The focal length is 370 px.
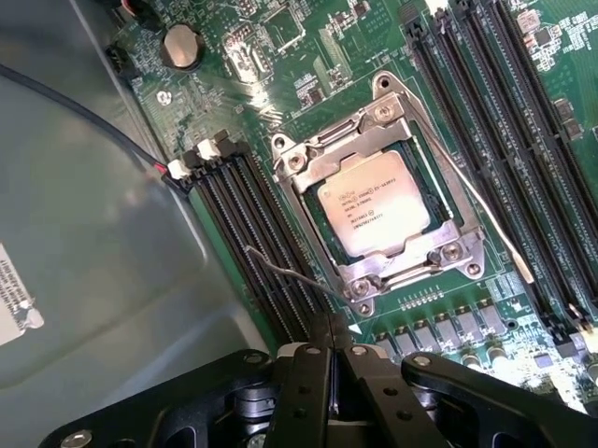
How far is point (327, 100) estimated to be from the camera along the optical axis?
0.572 ft

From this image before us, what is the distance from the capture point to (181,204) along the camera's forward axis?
0.203m

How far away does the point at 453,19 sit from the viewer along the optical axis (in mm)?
147

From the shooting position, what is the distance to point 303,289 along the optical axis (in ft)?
0.653

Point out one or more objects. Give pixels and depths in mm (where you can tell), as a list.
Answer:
- cpu [373,213]: 171 mm
- green motherboard [308,70]: 174 mm
- metal-framed socket [388,104]: 161 mm
- thin wire lever [281,271]

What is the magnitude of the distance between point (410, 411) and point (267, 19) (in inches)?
6.83

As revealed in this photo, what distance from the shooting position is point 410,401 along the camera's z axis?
82 mm

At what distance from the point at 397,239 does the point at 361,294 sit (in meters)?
0.034

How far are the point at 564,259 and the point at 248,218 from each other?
14.9 centimetres

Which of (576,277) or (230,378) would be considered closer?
(230,378)

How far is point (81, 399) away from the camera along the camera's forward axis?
0.117 metres

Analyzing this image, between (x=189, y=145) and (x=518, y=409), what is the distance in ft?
0.603

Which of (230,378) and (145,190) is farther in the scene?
(145,190)

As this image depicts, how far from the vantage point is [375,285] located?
0.181 metres

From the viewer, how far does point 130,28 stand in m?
0.196

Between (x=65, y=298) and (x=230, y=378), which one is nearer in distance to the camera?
(x=230, y=378)

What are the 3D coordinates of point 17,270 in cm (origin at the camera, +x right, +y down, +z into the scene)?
(-9.0, 1.3, 11.6)

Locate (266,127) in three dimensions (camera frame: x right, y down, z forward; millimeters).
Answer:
(-16, -51, 186)
